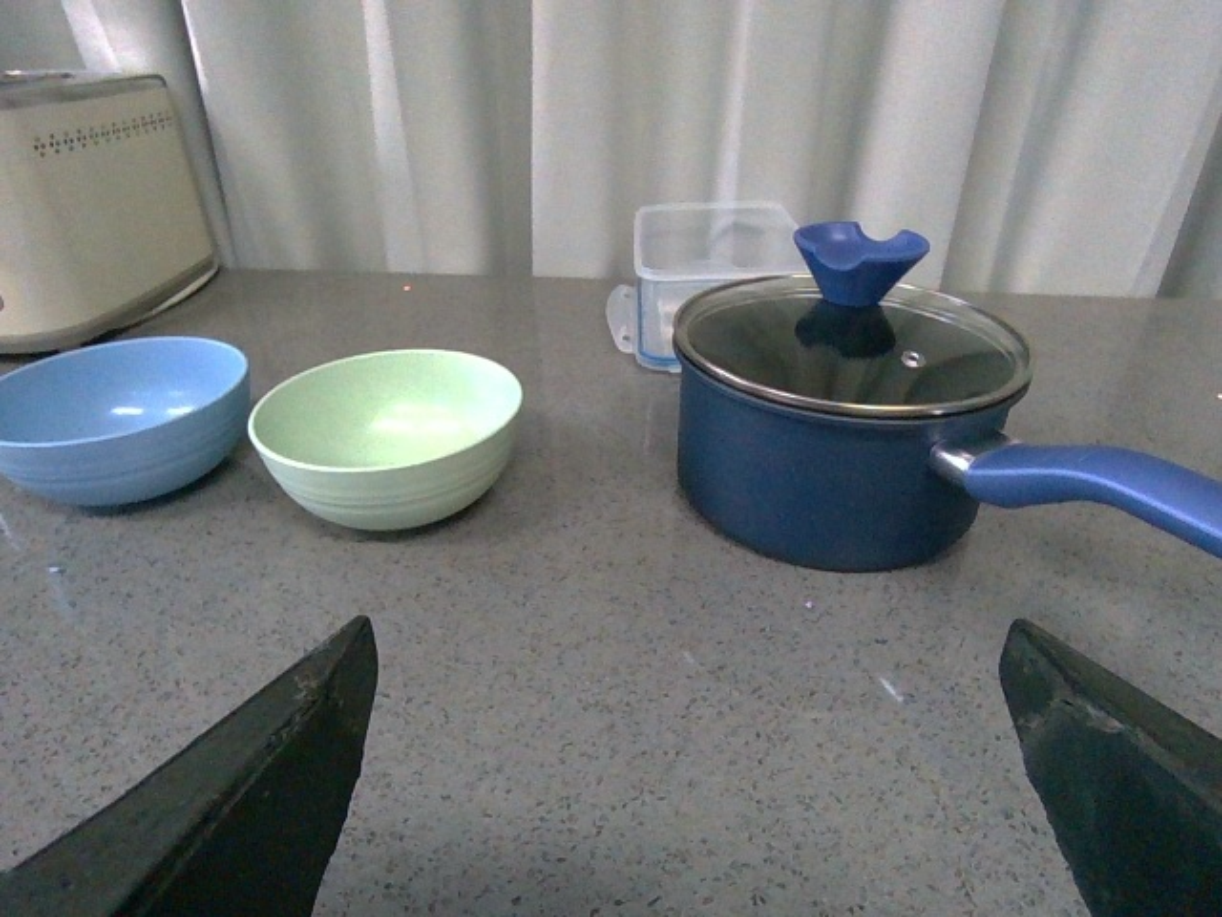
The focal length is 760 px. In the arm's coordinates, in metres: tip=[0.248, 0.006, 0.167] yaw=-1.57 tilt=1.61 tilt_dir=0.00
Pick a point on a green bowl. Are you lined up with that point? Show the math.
Green bowl: pixel (384, 440)
Spot straight below the gripper: below the image
Error right in the image ≈ -0.141 m
Error up in the image ≈ 0.309 m
Image right, in the arm's axes = (cos(yaw), sin(yaw)) = (cos(-1.57), sin(-1.57)) = (0.001, -1.000)
Image up, in the arm's axes = (-sin(yaw), cos(yaw)) = (1.000, 0.001)
Move = error right · image right + error up · image up = -0.141 · (0.001, -1.000) + 0.309 · (1.000, 0.001) = (0.309, 0.141) m
New position = tip + move = (0.248, 0.006) + (0.309, 0.141) = (0.557, 0.147) m
Distance to move = √(0.309² + 0.141²) = 0.340 m
Lined up (within 0.02 m)? 0.340 ≥ 0.02, so no
